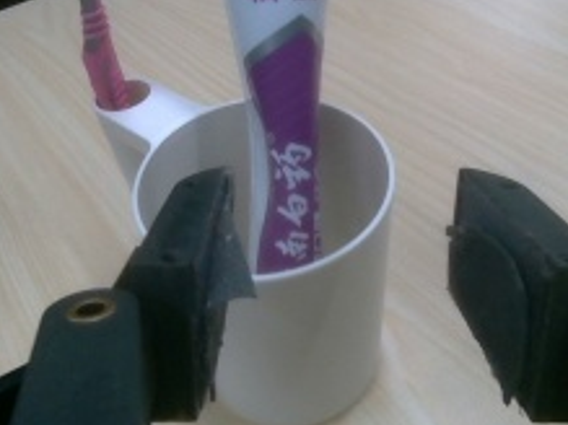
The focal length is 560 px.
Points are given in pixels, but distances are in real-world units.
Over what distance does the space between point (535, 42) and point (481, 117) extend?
0.09 metres

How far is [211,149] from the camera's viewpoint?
0.626ft

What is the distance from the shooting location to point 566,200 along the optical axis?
269 mm

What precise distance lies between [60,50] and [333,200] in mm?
305

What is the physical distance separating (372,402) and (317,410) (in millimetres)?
25

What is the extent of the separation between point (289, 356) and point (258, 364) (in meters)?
0.01

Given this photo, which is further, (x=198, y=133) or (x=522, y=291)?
(x=198, y=133)

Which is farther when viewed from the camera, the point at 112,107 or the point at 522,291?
the point at 112,107

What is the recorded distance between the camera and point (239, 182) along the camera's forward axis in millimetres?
203

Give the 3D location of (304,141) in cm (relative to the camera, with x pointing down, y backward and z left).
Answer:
(-2.0, -15.6, -0.6)

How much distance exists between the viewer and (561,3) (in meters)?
0.39

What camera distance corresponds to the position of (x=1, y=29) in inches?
17.75

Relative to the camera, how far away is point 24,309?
257 millimetres

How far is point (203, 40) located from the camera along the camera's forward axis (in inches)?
15.85

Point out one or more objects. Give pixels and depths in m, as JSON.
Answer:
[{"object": "cup", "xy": [307, 340], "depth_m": 0.162}]

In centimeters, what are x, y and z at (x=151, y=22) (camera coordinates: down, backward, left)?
(-14.9, -43.0, 10.3)

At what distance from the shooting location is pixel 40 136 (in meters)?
0.34

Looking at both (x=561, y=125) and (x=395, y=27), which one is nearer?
(x=561, y=125)
